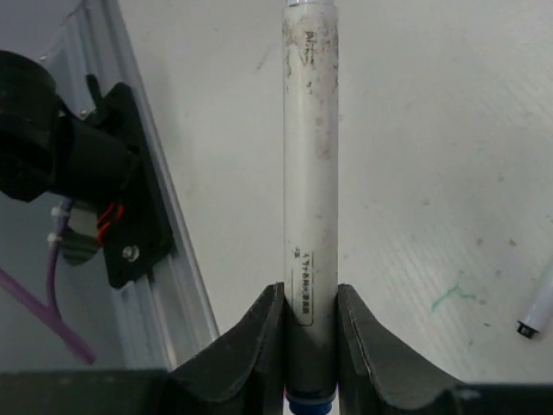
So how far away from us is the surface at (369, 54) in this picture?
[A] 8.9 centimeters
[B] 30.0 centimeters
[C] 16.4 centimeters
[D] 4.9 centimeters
B
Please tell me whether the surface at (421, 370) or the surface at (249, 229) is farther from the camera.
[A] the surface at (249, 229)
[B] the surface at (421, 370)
A
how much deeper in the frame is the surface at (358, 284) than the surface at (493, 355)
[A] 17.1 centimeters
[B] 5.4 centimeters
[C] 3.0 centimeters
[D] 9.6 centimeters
B
